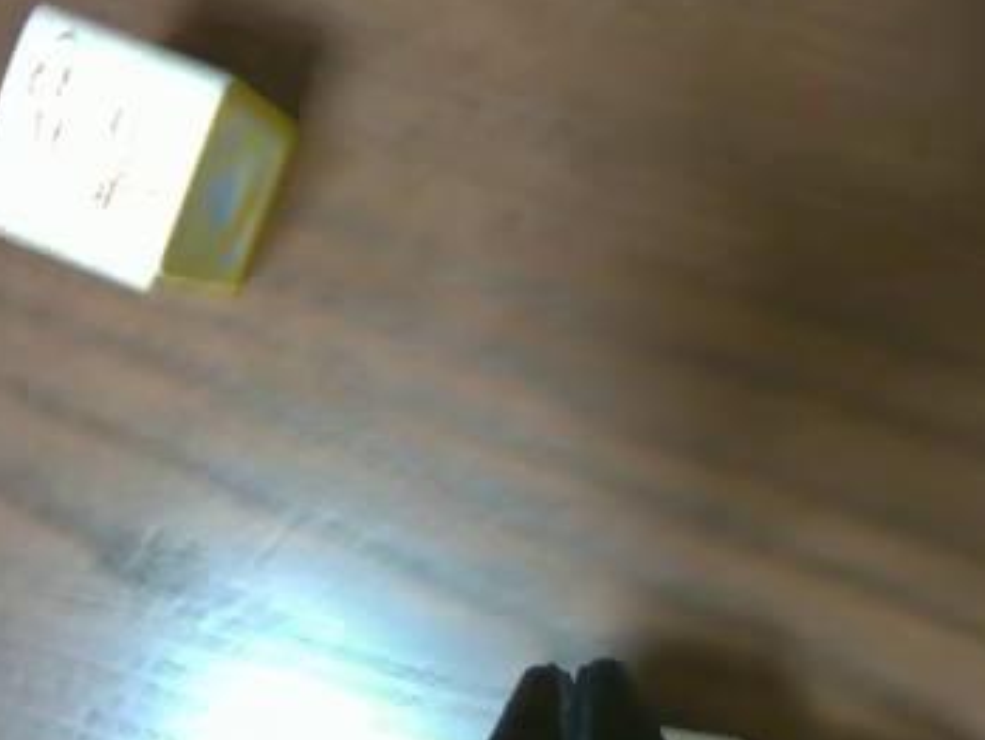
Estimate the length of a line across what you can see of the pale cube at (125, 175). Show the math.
Physical span ≈ 3.3 cm
Edges: (91, 270), (171, 53)
Span in pixels = sqrt((171 - 91)^2 + (270 - 53)^2) = 231 px
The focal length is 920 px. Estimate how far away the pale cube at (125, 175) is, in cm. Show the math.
Depth = focal length * physical span / span in pixels = 920 * 3.3 / 231 = 13.1 cm
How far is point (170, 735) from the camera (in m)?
0.161
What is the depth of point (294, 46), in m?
0.156
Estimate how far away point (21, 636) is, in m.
0.162
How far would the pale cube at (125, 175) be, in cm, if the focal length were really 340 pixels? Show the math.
Depth = focal length * physical span / span in pixels = 340 * 3.3 / 231 = 4.9 cm
